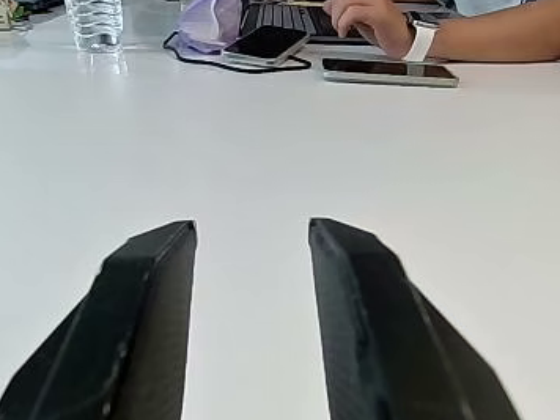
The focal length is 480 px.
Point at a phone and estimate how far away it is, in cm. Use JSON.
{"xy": [389, 73], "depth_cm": 55.7}
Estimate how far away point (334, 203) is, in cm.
31.2
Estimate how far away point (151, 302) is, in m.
0.068
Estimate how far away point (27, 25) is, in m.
0.746
